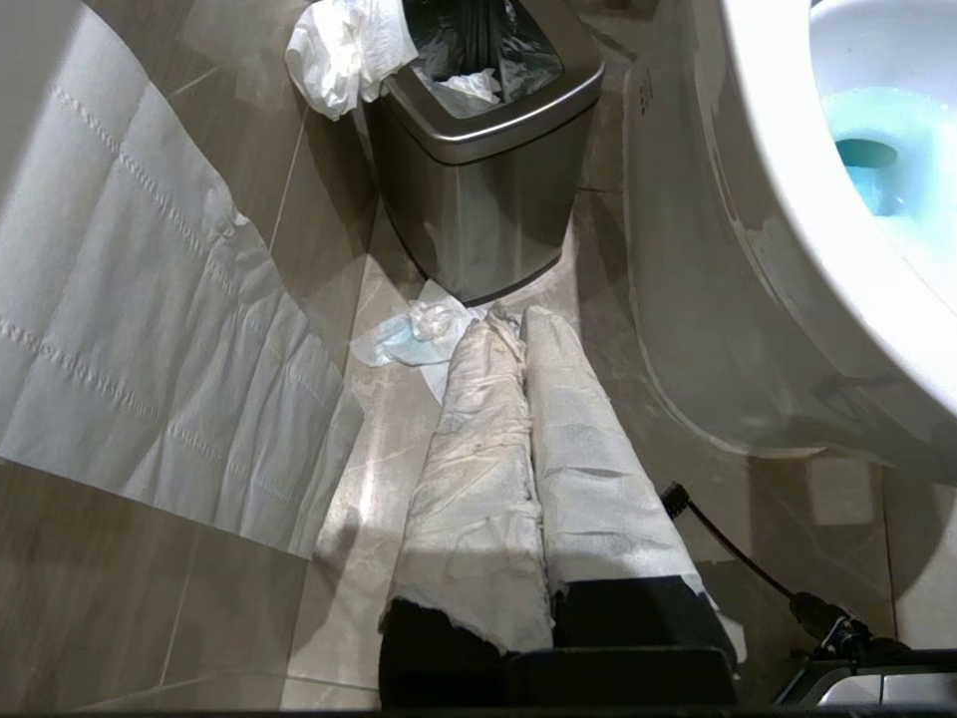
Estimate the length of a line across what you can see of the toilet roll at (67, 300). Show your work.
Actual size ~ 10.4 cm
Endpoints: (25, 462), (131, 56)
Apparent size = sqrt((131 - 25)**2 + (462 - 56)**2) = 420 px
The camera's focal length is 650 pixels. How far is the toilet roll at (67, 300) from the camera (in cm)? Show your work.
Distance from the camera = focal length * actual size / apparent size = 650 * 10.4 / 420 = 16.1 cm
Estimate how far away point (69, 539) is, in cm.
30.8
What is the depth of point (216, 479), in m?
0.24
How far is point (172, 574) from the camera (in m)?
0.42
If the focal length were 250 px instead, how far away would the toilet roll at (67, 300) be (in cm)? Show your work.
Distance from the camera = focal length * actual size / apparent size = 250 * 10.4 / 420 = 6.2 cm
